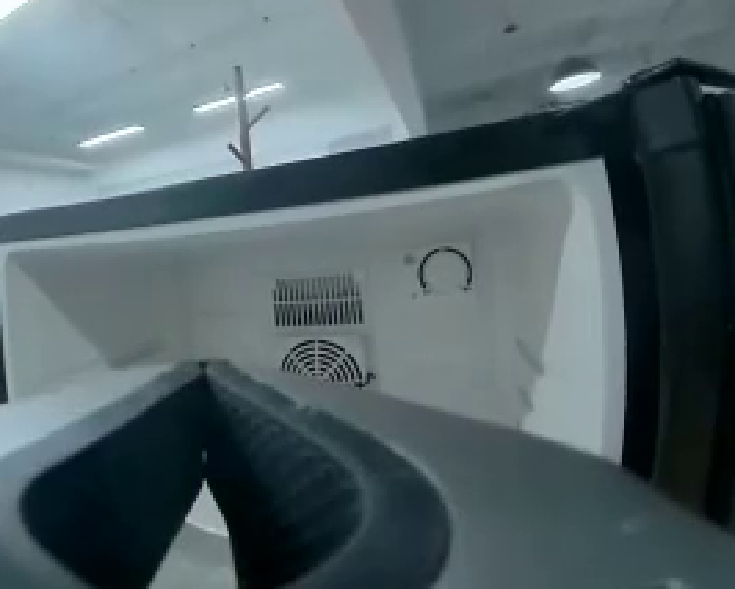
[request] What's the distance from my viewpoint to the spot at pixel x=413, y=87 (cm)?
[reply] 288.2 centimetres
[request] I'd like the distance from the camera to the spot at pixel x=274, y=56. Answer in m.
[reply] 4.577 metres
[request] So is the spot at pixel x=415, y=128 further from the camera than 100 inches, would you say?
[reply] yes
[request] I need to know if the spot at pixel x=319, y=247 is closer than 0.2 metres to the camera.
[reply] no
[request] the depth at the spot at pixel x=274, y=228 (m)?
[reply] 0.204 metres
